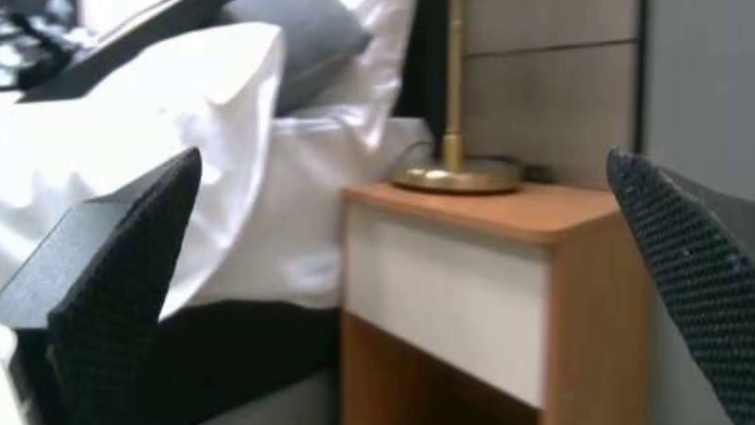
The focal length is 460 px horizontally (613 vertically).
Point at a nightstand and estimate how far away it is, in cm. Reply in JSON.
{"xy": [495, 316], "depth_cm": 59.7}
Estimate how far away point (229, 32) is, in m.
0.62
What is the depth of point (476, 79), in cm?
98.6
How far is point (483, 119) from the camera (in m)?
0.98
